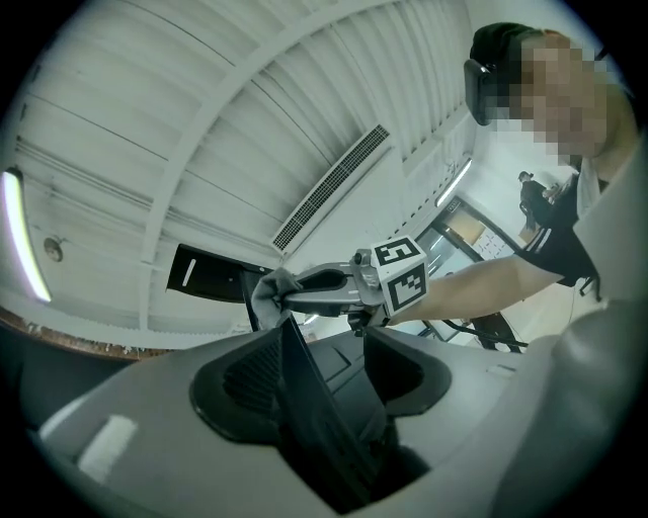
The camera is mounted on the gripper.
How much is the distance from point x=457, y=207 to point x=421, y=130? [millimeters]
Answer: That's roughly 2345 mm.
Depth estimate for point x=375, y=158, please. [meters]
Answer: Roughly 1.15 m.
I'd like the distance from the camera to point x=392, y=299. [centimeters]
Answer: Its depth is about 17 cm.
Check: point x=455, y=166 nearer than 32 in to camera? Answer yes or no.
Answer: No
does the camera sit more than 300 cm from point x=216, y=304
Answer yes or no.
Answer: No
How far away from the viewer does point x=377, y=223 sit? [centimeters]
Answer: It's 252 cm away.
